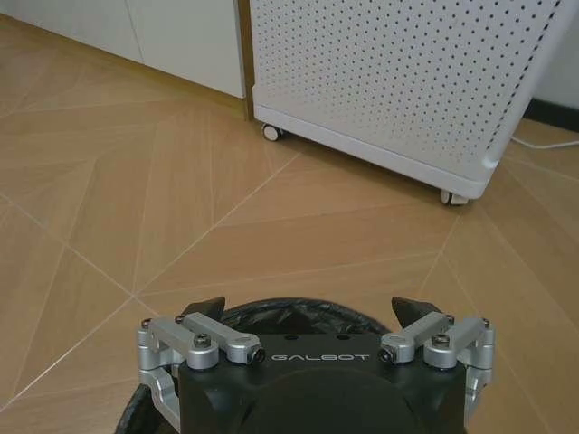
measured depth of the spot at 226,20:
0.80 m
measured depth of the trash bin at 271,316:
0.31 m
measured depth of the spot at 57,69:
1.22 m
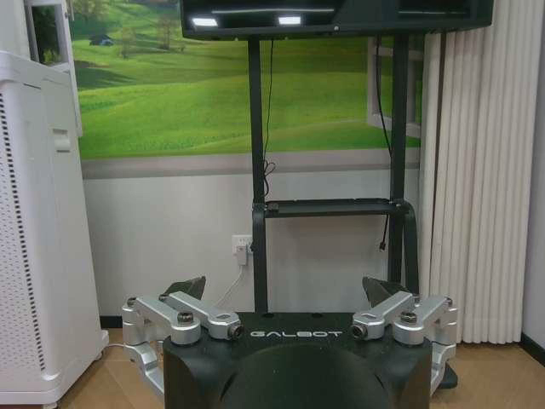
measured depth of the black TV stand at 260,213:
1.16 m
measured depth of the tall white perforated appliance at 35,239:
0.93 m
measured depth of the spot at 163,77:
1.33 m
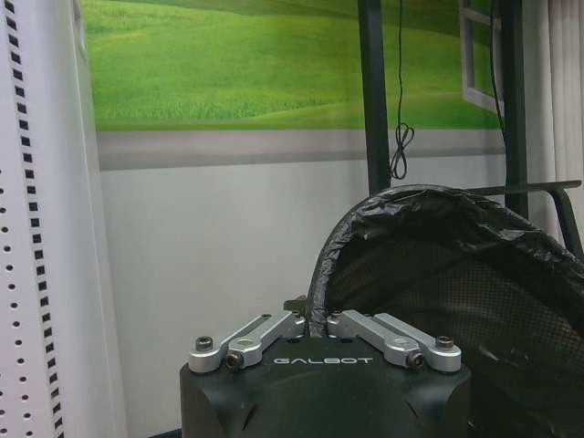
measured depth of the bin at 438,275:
0.29 m
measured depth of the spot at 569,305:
0.25 m
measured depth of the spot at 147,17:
0.81 m
